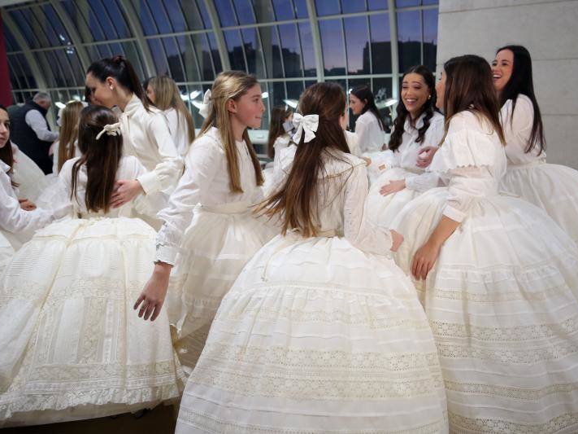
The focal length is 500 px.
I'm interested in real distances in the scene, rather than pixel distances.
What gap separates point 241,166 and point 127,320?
3.06ft

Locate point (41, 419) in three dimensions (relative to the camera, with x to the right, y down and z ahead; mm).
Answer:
(-1135, 930, 2281)

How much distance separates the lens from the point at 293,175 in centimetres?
218

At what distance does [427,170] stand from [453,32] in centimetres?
279

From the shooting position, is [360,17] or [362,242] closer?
[362,242]

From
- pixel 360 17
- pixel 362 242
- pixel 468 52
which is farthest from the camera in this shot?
pixel 360 17

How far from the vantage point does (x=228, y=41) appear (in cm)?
1608

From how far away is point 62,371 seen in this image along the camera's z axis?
2205mm

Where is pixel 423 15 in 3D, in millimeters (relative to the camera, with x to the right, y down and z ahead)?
(3477, -5196, 12856)

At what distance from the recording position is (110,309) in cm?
237

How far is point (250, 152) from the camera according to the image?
103 inches

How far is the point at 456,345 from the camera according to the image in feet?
6.74

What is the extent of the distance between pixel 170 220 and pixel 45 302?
807mm

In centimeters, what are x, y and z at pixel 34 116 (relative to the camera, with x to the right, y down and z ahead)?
(-315, -124, 614)

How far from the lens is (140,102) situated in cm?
348

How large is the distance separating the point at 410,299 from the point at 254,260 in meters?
0.67

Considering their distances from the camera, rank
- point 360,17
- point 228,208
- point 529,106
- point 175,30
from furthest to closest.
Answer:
1. point 175,30
2. point 360,17
3. point 529,106
4. point 228,208

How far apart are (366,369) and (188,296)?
1.04 metres

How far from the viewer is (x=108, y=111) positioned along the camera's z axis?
2894 millimetres

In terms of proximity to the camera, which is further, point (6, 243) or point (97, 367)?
point (6, 243)

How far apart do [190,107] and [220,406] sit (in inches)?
686

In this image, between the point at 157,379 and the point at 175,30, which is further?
the point at 175,30

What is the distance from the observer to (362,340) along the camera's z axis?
1.82 meters
